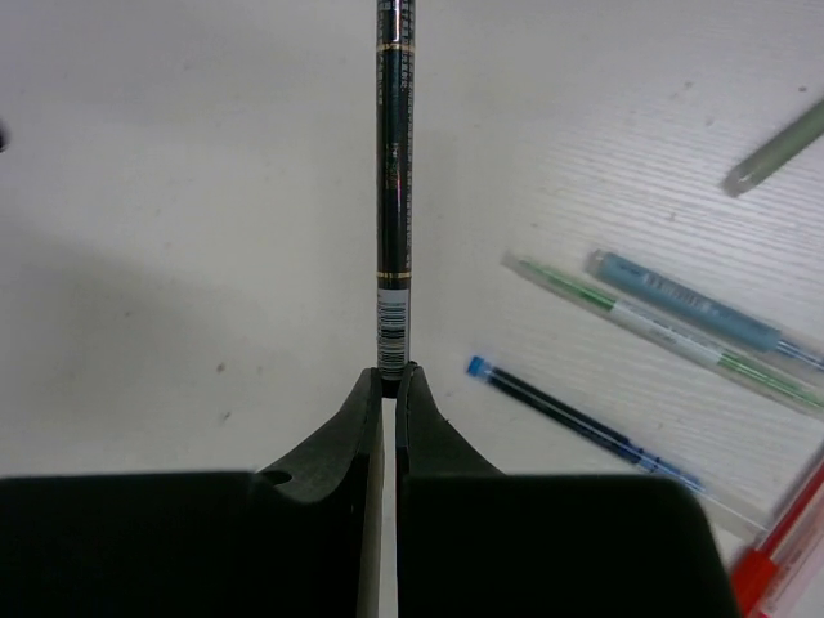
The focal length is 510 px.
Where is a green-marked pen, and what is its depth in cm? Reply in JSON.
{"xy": [639, 321], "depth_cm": 22.0}
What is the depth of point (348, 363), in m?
0.262
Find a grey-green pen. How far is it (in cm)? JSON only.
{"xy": [765, 161], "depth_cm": 21.0}
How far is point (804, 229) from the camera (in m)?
0.211
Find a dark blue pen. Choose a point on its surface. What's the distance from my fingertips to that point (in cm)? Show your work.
Where the fingertips would meet: pixel (396, 378), depth: about 14.9 cm
Dark blue pen: pixel (734, 514), depth: about 21.6 cm
Forward = object depth - fingertip depth = 21.6 - 14.9 = 6.7 cm
Right of the fingertips: about 14.3 cm
Down from the fingertips: about 6.8 cm
Straight-line distance = sqrt(forward^2 + right^2 + down^2) = sqrt(6.7^2 + 14.3^2 + 6.8^2) = 17.2 cm
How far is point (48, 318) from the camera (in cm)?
31.2
